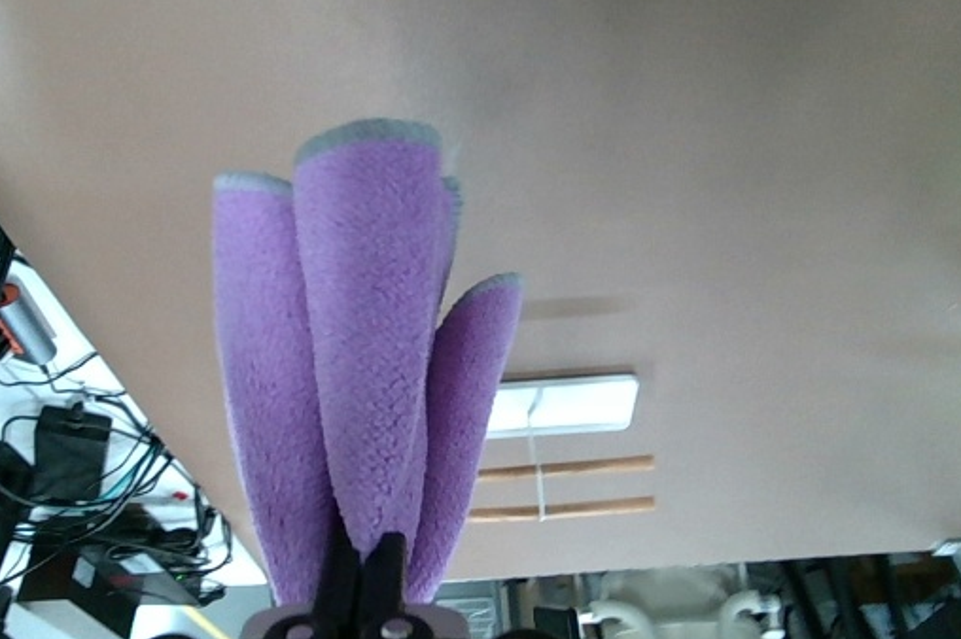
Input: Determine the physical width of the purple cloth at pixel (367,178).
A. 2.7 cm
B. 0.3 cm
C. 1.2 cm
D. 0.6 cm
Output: A. 2.7 cm
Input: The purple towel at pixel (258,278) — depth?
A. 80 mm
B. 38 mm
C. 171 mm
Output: C. 171 mm
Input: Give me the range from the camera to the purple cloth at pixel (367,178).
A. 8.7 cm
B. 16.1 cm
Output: B. 16.1 cm
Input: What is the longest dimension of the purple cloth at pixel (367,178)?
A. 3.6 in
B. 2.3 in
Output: A. 3.6 in
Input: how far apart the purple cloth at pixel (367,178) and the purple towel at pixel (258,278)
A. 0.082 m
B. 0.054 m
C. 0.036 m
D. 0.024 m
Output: C. 0.036 m
